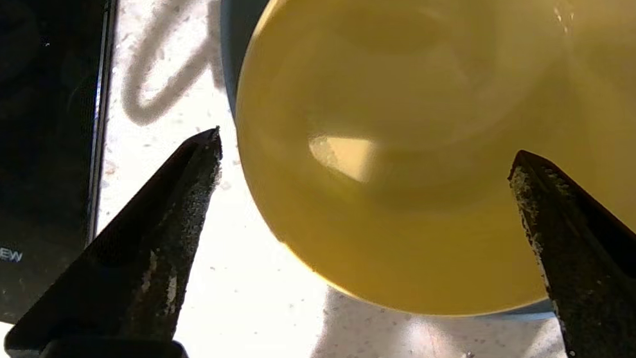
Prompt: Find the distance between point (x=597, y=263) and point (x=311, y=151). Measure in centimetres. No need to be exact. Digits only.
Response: 9

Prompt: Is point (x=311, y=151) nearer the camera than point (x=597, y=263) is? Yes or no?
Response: No

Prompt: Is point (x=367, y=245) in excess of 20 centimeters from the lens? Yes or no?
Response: No

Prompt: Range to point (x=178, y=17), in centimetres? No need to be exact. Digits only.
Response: 15

